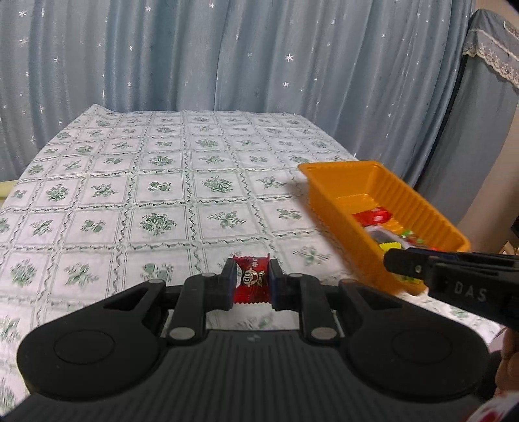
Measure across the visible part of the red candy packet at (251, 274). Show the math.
True span ≈ 2.9 cm
Edges: (251, 256), (251, 303)
Span in the image = 303 − 256 = 47 px
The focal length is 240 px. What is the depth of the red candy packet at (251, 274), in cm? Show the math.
Distance from the camera = focal length × true span / span in the image = 240 × 2.9 / 47 = 14.8 cm
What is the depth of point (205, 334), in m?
0.061
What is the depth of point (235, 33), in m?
0.642
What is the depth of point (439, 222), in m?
0.337
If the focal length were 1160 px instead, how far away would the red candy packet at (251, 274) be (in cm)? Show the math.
Distance from the camera = focal length × true span / span in the image = 1160 × 2.9 / 47 = 71.6 cm
